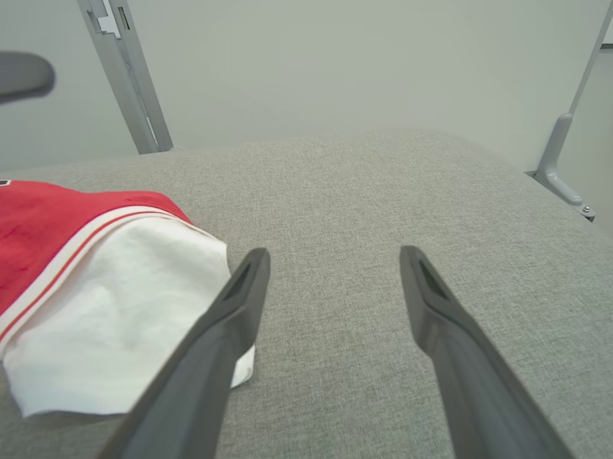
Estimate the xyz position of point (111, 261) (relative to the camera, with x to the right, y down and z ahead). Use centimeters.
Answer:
(-10.8, 1.8, 18.5)

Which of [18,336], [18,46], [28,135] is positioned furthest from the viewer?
[28,135]

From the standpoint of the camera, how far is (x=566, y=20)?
2.133 ft

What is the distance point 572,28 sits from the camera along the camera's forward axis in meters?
0.661

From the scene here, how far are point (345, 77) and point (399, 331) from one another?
0.624 meters

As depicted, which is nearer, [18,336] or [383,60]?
[18,336]

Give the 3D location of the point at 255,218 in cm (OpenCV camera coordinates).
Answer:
(-4.2, -0.9, 27.4)

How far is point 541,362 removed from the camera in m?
0.167

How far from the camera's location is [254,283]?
91 mm

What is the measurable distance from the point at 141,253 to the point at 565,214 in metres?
0.331

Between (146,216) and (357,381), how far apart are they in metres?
0.150

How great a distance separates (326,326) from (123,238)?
125 millimetres

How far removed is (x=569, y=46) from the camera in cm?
68.3

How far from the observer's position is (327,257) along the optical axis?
234 mm

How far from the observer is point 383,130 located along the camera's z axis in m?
0.440

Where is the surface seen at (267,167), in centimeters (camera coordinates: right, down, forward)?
(-4.1, -6.5, 34.9)

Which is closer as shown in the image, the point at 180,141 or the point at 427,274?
the point at 427,274

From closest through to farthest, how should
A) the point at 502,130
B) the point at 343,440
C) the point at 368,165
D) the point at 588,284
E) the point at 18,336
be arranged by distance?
the point at 343,440, the point at 18,336, the point at 588,284, the point at 368,165, the point at 502,130

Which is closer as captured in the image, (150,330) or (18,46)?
(150,330)

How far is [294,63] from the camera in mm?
655

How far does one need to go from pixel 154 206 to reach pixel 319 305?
123 mm

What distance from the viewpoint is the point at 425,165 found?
1.130ft

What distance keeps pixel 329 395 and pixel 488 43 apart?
0.791 metres
